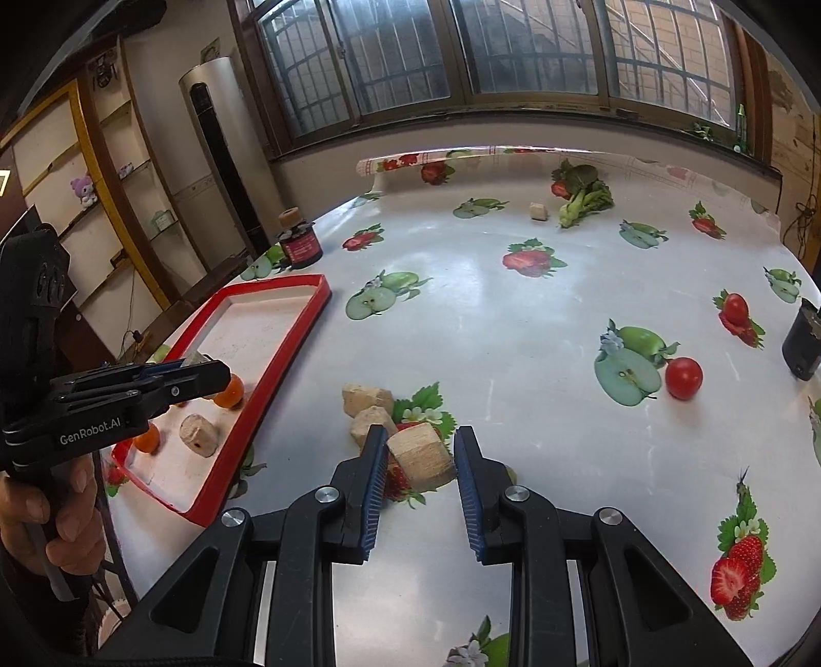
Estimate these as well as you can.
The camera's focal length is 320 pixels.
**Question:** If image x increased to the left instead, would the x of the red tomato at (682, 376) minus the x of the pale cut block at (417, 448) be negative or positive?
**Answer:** Negative

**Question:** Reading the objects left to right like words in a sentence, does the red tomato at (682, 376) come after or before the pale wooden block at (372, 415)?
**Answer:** After

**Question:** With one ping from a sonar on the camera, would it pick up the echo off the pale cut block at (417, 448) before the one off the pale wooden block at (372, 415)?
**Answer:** Yes

